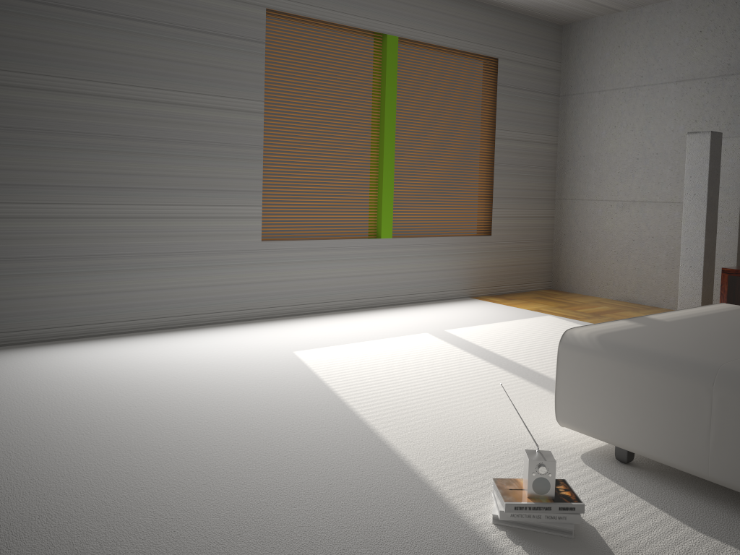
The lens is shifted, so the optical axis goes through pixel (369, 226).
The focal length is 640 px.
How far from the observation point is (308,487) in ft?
7.80

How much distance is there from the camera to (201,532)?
2042 mm

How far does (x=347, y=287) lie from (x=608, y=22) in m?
4.17

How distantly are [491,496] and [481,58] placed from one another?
5604 millimetres

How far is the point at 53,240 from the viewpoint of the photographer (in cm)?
443

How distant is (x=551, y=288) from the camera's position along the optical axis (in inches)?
303

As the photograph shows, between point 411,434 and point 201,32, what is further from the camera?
point 201,32

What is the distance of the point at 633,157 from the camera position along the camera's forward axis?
22.4 ft

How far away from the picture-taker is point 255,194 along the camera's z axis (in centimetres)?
531

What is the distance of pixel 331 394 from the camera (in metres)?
3.47

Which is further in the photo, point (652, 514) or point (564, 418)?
point (564, 418)

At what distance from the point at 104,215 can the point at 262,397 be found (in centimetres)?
208

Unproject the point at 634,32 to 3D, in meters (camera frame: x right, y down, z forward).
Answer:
(2.82, -2.06, 6.81)

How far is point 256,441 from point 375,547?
0.96 meters

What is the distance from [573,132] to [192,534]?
6494 millimetres

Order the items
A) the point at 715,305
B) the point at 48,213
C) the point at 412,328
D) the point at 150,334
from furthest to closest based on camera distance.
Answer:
the point at 412,328 → the point at 150,334 → the point at 48,213 → the point at 715,305

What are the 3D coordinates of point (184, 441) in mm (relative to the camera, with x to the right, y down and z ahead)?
(-803, 934, 2767)

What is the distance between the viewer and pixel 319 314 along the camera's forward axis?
18.7 ft

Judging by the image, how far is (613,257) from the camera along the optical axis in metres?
7.04

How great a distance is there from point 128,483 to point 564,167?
6302mm

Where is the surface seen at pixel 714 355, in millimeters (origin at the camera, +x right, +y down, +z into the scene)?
(1316, 492, 2441)

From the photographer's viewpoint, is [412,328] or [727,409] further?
[412,328]

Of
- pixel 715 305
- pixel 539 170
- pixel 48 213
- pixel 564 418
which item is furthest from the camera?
pixel 539 170
